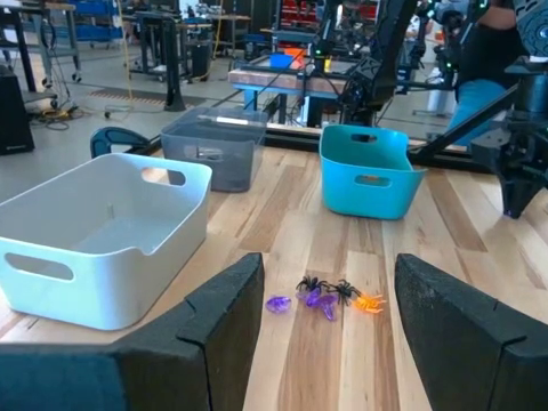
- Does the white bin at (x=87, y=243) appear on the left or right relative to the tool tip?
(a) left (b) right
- (a)
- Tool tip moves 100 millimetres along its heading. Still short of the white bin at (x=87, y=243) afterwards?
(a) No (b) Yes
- (b)
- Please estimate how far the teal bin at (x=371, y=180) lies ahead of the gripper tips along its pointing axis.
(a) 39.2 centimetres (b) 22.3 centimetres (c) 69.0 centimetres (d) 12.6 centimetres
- (a)
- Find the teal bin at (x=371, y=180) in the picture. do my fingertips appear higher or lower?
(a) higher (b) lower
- (b)
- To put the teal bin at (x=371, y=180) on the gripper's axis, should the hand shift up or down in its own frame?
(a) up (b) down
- (b)
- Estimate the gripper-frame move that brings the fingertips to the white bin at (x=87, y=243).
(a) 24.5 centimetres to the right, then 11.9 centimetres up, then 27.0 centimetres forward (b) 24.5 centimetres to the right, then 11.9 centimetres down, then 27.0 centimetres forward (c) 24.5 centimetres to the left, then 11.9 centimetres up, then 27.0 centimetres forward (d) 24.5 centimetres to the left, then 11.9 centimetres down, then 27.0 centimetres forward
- (d)
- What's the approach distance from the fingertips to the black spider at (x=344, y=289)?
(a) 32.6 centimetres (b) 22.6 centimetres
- (b)
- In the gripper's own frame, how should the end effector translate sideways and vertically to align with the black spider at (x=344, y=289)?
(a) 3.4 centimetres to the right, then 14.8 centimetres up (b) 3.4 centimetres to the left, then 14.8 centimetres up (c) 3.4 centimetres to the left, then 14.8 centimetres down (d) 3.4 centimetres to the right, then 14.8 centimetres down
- (d)
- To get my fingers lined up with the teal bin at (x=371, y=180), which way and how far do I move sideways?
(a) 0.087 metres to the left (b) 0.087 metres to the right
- (b)
